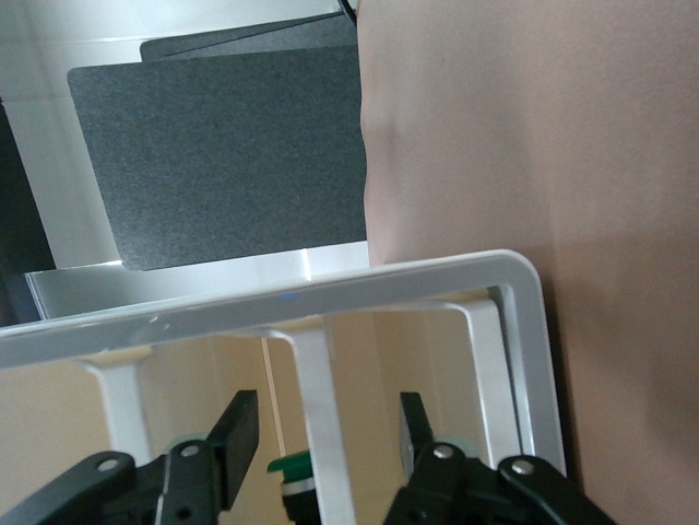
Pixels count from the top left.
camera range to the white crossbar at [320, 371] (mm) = 151
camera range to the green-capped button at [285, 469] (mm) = 222
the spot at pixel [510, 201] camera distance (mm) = 183
